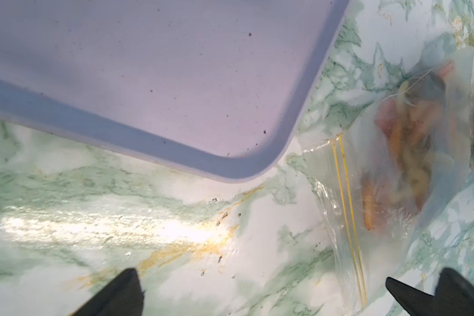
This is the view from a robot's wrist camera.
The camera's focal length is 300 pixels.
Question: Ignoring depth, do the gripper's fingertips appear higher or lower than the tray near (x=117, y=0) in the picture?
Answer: In the picture, the gripper's fingertips appear lower than the tray near (x=117, y=0).

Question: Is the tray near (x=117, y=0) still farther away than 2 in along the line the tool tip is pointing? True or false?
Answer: true

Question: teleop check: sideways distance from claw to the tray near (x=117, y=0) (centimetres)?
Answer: Close to 7.5 cm left.

